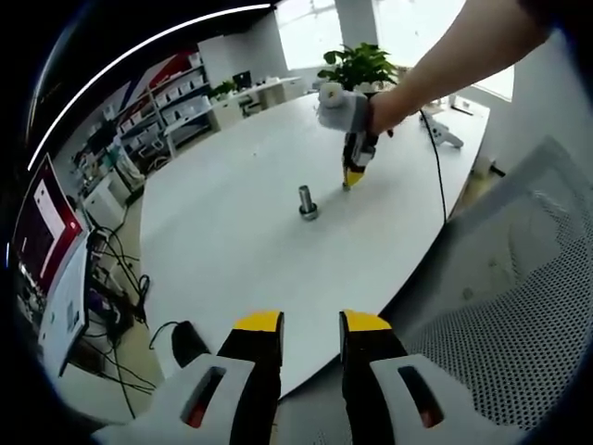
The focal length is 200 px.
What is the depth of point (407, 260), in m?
0.28
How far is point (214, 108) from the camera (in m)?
2.36
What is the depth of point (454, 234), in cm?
30.2
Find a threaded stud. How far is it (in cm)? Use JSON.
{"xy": [307, 201], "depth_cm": 35.3}
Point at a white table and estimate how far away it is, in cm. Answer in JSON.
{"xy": [232, 241], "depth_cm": 37.9}
